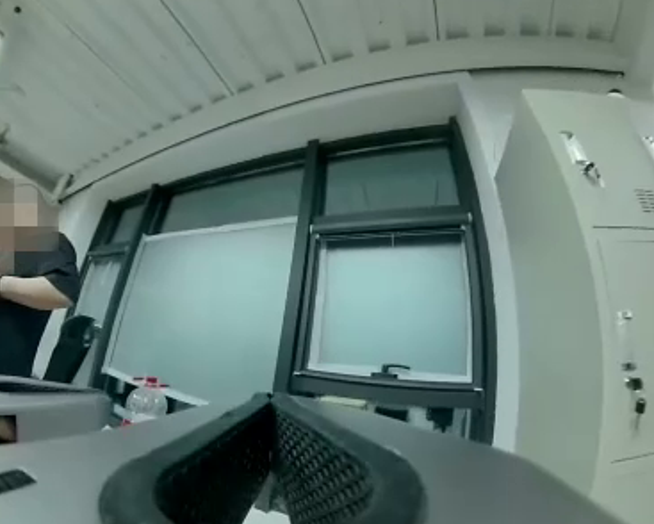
Seen from the camera, which is farther off, the point at x=123, y=289 or the point at x=234, y=59?
A. the point at x=123, y=289 B. the point at x=234, y=59
A. the point at x=123, y=289
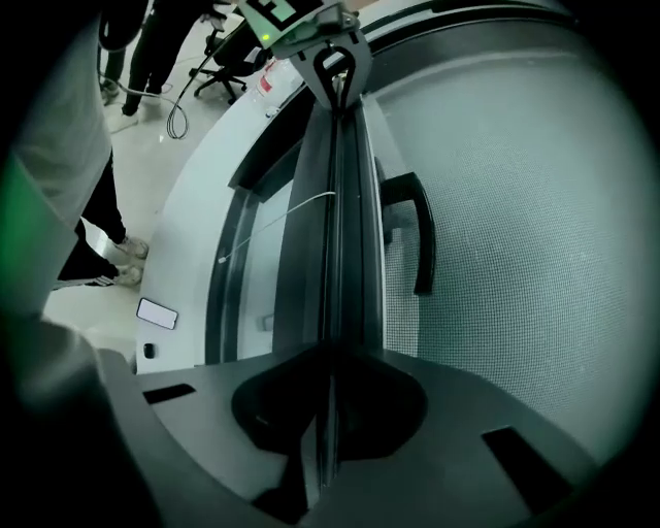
Seen from the camera, which is farther off, the point at x=208, y=312 or the point at x=259, y=193?
A. the point at x=208, y=312 B. the point at x=259, y=193
B. the point at x=259, y=193
